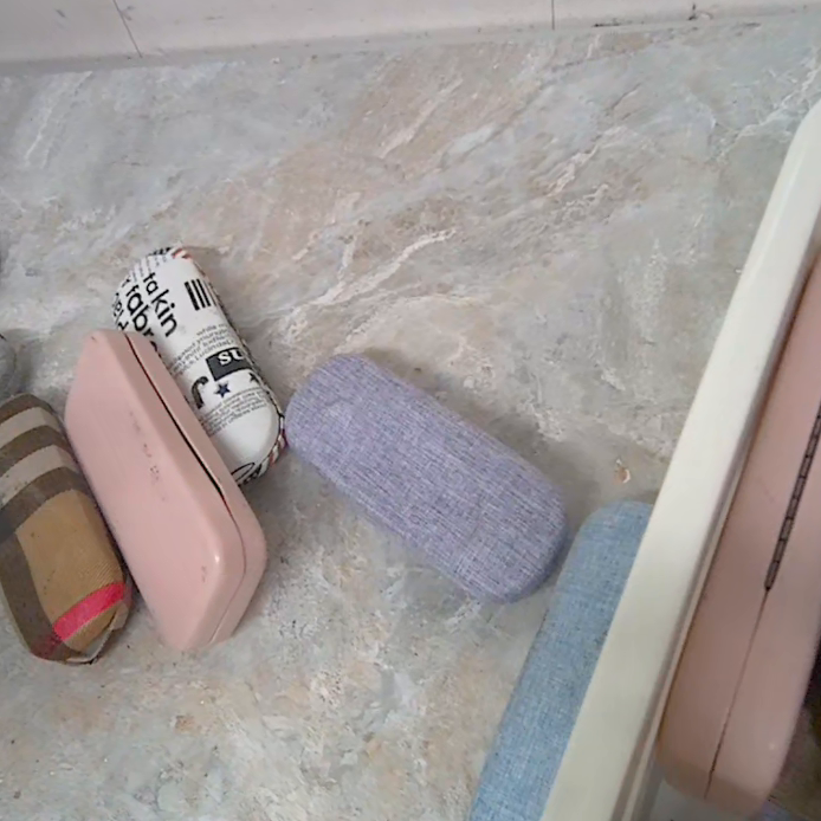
The estimated depth of the pink case at pixel (174,509) from the camera is 0.371m.
Lengthwise, the pink case at pixel (174,509) comes in at around 0.169m.
